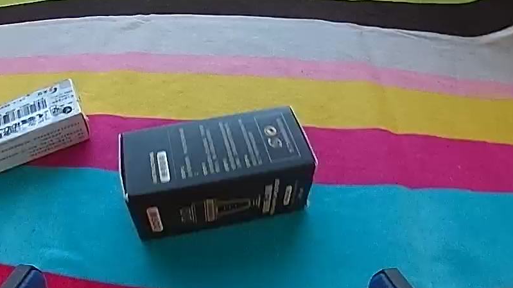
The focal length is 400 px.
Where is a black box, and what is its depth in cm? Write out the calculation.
Position in the image: (217, 171)
Edge pixels: (123, 189), (314, 153)
Size in the image = sqrt((314 - 123)^2 + (189 - 153)^2) = 194 px
True size: about 8.1 cm
Distance = focal length * true size / size in the image = 400 * 8.1 / 194 = 16.7 cm
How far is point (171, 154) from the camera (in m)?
0.168
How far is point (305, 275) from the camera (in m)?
0.169
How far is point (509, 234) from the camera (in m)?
0.170
